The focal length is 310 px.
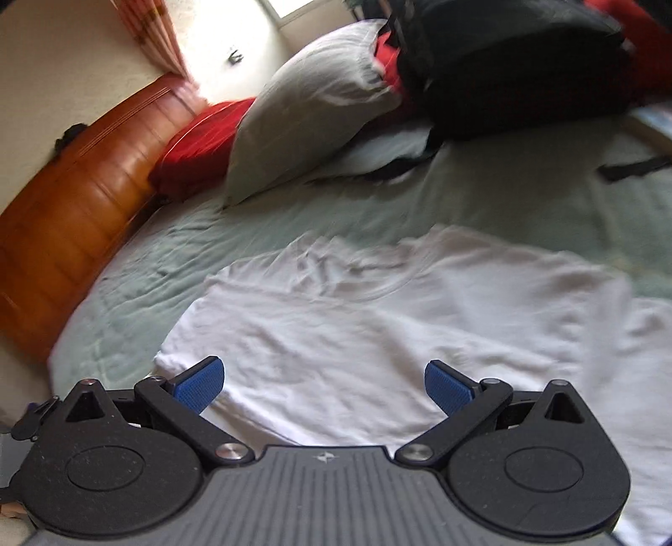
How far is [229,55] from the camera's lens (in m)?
1.605

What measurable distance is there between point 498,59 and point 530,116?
0.103 metres

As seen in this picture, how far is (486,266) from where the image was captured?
216 mm

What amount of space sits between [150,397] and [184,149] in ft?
3.600

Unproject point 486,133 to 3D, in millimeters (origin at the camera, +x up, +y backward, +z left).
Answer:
(207, -342, -217)

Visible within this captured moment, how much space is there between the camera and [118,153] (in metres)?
1.096

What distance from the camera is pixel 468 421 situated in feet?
0.215

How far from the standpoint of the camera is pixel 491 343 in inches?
6.70

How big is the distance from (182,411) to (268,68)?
249.8 cm

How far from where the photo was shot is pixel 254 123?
59.1cm

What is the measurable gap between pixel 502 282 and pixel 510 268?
1.5 cm

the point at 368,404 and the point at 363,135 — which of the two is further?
the point at 363,135

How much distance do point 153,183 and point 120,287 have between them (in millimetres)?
587

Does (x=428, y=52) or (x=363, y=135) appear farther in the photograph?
(x=363, y=135)

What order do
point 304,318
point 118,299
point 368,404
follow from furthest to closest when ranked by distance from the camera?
point 118,299
point 304,318
point 368,404

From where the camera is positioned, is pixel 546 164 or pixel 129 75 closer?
pixel 546 164

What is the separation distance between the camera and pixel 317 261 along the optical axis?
1.095 feet

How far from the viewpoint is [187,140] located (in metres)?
0.964

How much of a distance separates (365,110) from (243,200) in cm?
33.0

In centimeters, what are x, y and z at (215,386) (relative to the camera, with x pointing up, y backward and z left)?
(-4.3, -12.7, 4.8)

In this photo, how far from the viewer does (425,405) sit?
17.0 cm

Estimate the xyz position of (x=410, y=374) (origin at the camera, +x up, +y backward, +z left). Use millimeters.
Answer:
(-55, -190, -55)

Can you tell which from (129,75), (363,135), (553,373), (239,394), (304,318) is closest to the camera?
(553,373)
